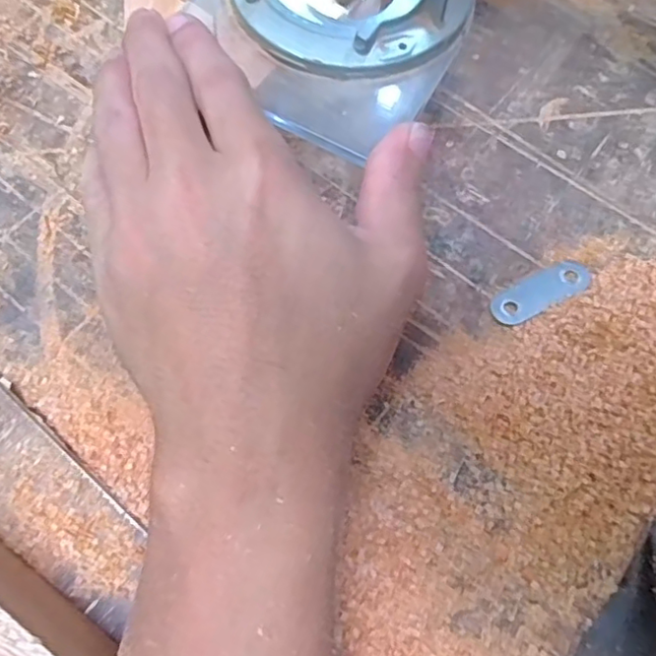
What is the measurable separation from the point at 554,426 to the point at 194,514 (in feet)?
0.450

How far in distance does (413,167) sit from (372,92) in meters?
0.039

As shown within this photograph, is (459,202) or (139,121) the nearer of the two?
(139,121)

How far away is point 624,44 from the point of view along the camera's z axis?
29.5 centimetres

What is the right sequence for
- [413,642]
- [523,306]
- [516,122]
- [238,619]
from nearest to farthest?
[238,619], [413,642], [523,306], [516,122]

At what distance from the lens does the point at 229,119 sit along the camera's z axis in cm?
18.6

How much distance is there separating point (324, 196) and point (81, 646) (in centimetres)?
18.6

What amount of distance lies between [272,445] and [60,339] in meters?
0.119

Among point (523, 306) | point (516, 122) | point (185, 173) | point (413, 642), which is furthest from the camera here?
point (516, 122)

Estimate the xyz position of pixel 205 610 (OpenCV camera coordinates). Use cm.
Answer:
(-3.0, 6.9, 14.4)

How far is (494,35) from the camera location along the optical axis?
0.964 ft

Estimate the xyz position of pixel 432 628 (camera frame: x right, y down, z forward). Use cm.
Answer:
(3.5, 10.1, 19.8)

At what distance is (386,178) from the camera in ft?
0.645

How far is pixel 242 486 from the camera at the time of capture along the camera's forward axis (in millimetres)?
155

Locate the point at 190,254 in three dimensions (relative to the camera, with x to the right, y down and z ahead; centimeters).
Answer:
(-4.0, -2.1, 17.0)

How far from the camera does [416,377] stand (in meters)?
0.228

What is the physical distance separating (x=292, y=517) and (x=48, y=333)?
13.7 cm

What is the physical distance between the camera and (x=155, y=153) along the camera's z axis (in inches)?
7.19

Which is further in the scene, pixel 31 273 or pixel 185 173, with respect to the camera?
pixel 31 273

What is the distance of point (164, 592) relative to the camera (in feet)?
0.490

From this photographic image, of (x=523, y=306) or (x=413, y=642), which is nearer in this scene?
(x=413, y=642)

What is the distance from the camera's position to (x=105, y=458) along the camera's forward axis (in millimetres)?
212

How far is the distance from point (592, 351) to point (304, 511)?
0.454ft
